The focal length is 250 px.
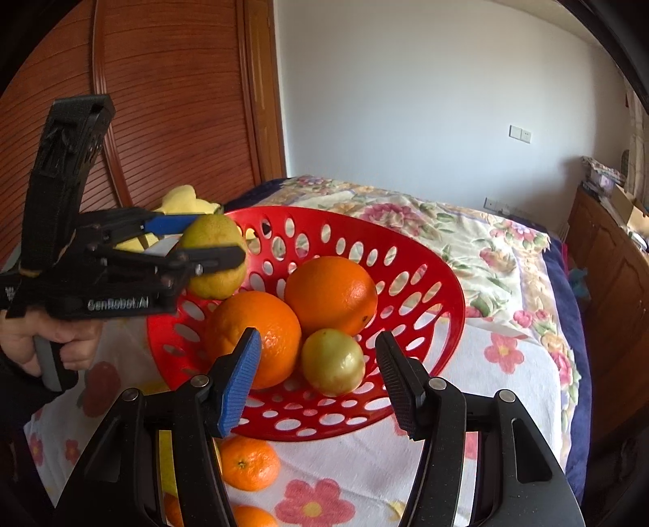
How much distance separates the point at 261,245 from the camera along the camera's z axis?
27.6 cm

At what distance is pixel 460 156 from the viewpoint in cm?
146.7

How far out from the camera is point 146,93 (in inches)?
21.78

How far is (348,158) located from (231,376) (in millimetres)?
2113

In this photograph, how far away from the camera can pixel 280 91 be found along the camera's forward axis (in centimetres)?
178.9

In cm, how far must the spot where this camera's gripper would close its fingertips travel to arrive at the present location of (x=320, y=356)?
4.6

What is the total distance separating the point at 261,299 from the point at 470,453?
219 millimetres

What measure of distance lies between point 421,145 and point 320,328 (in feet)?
6.04

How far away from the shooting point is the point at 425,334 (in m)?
0.16

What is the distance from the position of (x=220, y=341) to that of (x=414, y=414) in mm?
129

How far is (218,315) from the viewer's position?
0.539ft

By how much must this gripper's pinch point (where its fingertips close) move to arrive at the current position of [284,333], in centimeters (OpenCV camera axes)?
(-2.4, 0.9, 3.8)

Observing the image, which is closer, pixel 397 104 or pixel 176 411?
pixel 176 411

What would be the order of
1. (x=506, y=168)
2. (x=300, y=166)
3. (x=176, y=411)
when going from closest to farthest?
(x=176, y=411) < (x=506, y=168) < (x=300, y=166)

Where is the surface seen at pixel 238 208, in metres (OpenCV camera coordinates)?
(-0.354, -0.266, 1.050)

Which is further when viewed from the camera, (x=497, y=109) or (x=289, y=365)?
(x=497, y=109)

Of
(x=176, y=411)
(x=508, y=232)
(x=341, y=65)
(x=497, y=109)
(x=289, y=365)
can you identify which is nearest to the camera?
(x=176, y=411)

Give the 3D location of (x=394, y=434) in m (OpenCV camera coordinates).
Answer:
(0.063, 0.136, 0.164)

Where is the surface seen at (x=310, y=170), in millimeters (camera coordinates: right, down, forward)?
(-77, -905, 2193)

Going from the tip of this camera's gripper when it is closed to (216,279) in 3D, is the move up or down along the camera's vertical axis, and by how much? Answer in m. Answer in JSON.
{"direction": "up", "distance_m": 0.029}

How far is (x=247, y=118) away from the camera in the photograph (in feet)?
3.33

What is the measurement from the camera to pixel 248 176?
1.18 metres

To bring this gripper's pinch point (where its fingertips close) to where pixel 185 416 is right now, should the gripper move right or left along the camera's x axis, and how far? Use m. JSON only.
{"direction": "left", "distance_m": 0.040}

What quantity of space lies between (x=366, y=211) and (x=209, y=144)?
29.35 inches

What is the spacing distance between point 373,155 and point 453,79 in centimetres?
91.0

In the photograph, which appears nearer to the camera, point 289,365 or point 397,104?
point 289,365

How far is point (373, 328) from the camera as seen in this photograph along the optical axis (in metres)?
0.23
